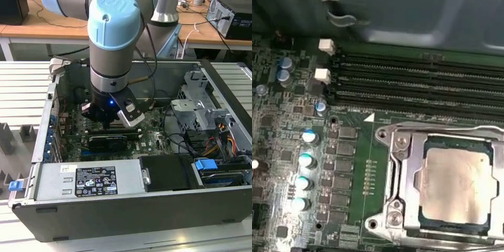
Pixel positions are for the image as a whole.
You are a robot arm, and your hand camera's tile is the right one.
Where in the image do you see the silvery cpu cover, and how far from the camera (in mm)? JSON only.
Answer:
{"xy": [400, 176], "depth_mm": 189}

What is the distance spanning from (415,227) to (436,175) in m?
0.033

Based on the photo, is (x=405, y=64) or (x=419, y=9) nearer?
(x=419, y=9)

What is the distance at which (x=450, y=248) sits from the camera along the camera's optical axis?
0.183 metres

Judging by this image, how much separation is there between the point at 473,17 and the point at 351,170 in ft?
0.374

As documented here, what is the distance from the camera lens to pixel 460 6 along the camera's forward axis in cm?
17.6

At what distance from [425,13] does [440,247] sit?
0.138 meters

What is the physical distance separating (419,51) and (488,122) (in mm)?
65

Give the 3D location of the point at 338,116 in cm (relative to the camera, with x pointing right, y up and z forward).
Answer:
(-2.5, 0.6, 20.4)

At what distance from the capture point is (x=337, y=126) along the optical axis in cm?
20.2

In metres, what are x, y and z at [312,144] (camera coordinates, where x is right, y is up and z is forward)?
(-0.041, -0.011, 0.198)

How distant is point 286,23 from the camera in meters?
0.206

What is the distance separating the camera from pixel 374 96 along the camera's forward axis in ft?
0.679

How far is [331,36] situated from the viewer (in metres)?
0.218

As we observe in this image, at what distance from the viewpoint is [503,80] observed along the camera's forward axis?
0.686 ft

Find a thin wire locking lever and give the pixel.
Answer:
[472, 250]

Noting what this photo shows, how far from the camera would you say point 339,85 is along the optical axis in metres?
0.205

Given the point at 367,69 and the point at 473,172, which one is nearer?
the point at 473,172

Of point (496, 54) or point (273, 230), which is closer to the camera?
point (273, 230)
